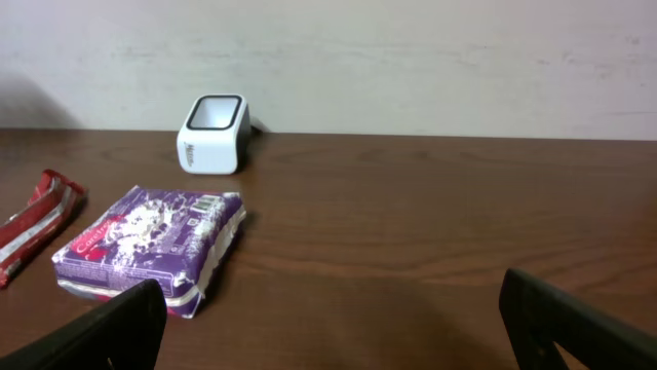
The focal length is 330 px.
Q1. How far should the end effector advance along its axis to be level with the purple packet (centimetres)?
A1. 16.7

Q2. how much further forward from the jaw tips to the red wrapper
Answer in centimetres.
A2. 22.8

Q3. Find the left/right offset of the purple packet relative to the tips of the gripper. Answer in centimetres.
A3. 14.2 to the left

